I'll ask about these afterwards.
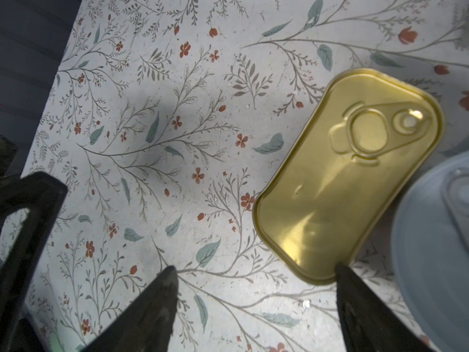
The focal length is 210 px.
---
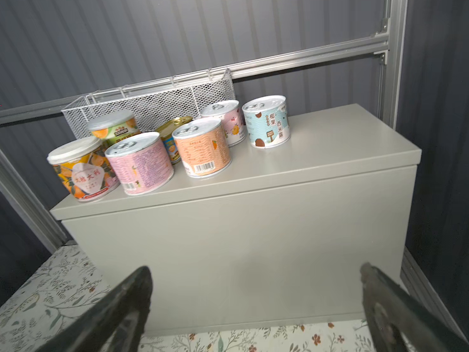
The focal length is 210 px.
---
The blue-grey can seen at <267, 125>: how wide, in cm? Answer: Approx. 6.9 cm
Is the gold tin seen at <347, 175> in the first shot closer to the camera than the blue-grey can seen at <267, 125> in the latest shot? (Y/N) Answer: Y
